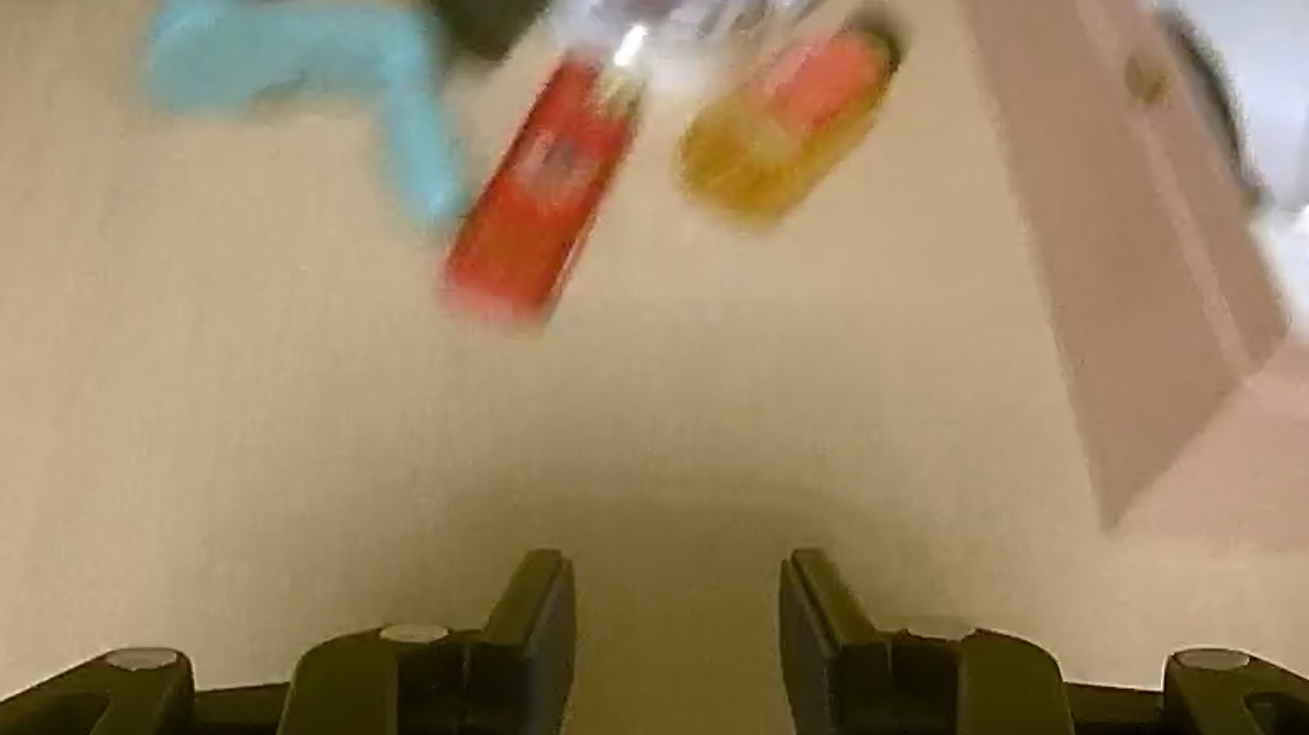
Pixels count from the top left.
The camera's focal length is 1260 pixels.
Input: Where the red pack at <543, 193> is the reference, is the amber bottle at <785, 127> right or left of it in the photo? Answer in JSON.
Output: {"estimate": "right"}
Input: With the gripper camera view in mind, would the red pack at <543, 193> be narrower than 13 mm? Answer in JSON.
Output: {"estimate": false}
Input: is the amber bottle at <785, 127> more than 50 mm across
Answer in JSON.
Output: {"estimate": false}
